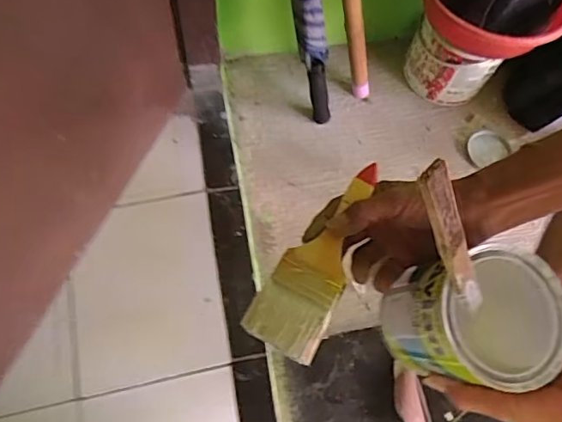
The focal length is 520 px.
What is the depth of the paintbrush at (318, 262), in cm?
43.9
